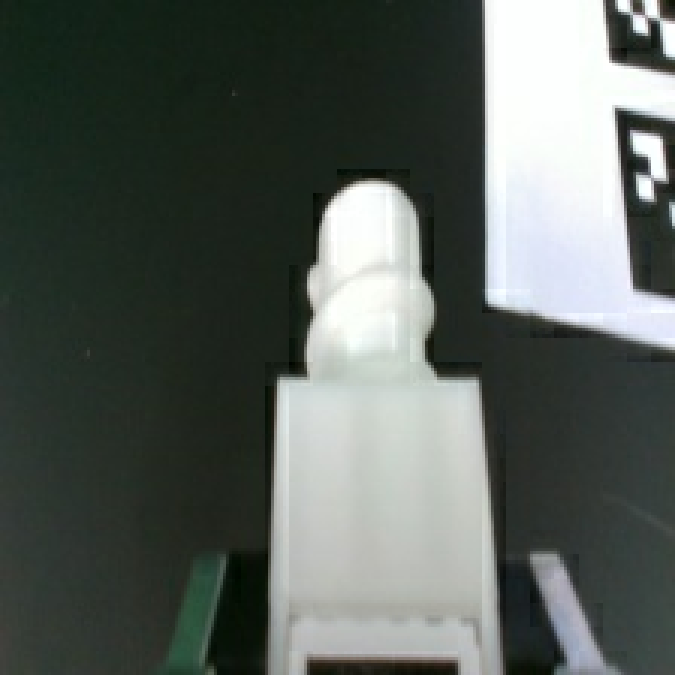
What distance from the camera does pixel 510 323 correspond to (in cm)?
16.9

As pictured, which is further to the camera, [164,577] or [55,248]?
[55,248]

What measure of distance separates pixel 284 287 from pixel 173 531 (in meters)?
0.059

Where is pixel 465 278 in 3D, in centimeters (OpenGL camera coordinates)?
(4.5, 1.1, -17.3)

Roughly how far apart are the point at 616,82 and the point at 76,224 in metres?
0.216

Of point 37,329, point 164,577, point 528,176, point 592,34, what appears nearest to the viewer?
point 164,577

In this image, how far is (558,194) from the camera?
0.184 m

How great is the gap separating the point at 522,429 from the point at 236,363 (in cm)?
9.7

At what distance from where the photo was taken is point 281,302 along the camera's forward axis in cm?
16.9

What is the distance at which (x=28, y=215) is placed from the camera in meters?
0.177

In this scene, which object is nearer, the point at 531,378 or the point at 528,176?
the point at 531,378

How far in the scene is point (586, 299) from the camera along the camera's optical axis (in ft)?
0.563

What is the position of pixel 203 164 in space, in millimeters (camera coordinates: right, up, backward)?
(-54, 37, -184)

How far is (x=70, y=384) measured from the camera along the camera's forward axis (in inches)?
6.28

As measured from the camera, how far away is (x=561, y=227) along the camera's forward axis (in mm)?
180

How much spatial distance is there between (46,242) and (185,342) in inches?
2.28

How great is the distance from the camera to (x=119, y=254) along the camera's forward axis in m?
0.173
